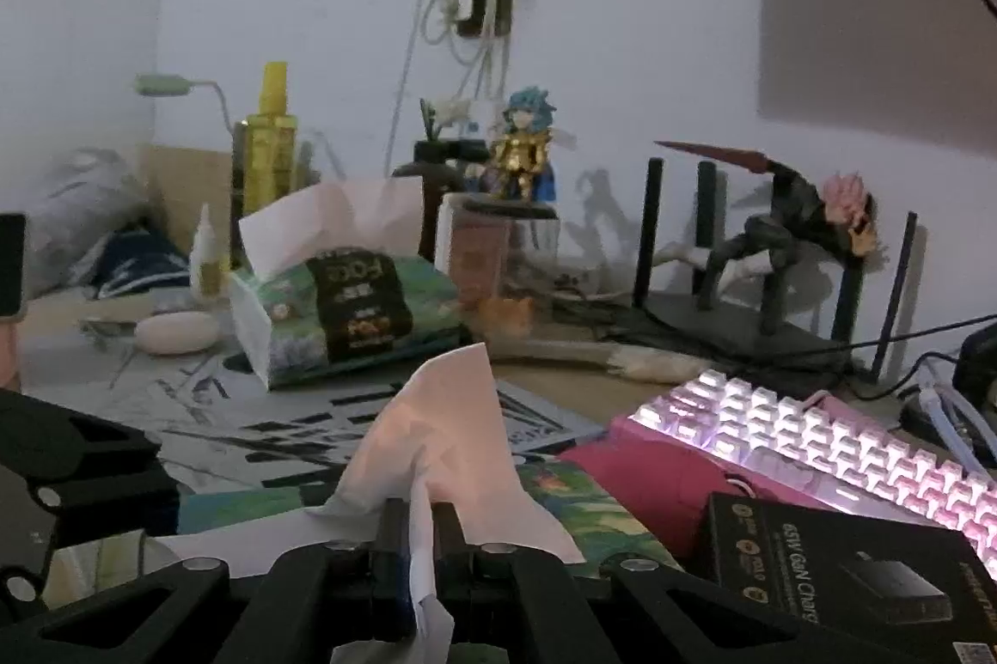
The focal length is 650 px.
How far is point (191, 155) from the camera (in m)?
1.613
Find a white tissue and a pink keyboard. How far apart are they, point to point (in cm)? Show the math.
White tissue: at (378, 215), depth ~ 41.1 cm
Pink keyboard: at (855, 471), depth ~ 26.5 cm
Gap in the image plane ~ 28.7 cm
Depth gap = 41.1 - 26.5 = 14.6 cm
Total distance = sqrt(gap in the image plane**2 + depth gap**2) = sqrt(28.7**2 + 14.6**2) = 32.2 cm
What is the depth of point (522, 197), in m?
0.490
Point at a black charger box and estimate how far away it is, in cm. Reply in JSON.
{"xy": [908, 587], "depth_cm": 16.6}
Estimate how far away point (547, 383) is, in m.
0.431
